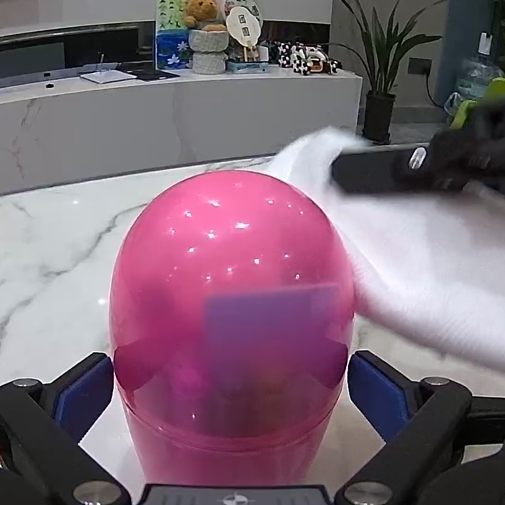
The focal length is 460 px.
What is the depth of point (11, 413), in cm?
8.1
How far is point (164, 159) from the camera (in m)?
1.572
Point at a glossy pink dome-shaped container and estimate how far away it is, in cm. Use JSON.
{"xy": [233, 300], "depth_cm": 11.2}
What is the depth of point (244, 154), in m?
1.686
